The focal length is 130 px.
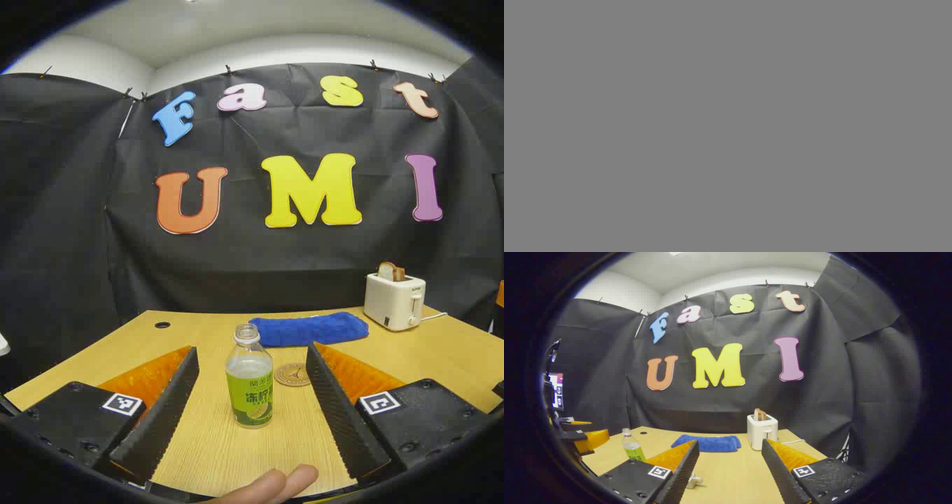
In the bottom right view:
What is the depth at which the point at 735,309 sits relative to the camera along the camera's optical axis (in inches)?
34.12

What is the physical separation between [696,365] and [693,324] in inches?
15.45

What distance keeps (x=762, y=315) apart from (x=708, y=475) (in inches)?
40.57

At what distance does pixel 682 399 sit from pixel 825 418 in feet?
2.935

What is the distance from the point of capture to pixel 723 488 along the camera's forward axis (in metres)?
0.240

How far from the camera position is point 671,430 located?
0.832m

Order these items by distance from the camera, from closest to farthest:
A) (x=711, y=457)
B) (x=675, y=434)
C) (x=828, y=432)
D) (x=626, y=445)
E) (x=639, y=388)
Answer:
(x=626, y=445)
(x=711, y=457)
(x=828, y=432)
(x=675, y=434)
(x=639, y=388)

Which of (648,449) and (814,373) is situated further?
(814,373)

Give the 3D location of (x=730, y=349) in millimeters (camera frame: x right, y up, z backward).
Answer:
(17, 204, -806)

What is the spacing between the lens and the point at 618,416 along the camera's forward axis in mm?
816

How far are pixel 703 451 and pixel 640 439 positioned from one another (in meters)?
0.462

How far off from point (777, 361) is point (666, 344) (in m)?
0.841

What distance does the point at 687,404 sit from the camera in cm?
81.5

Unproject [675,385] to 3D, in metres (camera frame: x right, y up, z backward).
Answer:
(-0.358, -0.047, -0.860)

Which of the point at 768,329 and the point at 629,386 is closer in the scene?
the point at 768,329

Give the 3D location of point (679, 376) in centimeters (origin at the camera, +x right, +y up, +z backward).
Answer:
(-33.2, 1.5, -86.5)

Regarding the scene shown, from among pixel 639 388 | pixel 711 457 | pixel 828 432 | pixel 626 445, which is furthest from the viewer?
pixel 639 388

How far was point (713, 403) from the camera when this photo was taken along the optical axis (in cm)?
77.7

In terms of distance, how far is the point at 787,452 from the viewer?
0.308ft

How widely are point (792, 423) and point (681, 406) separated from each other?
71.1 cm

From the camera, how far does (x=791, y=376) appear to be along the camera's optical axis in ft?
2.143

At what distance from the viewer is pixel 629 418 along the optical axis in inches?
35.88

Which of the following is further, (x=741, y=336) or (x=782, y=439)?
(x=741, y=336)
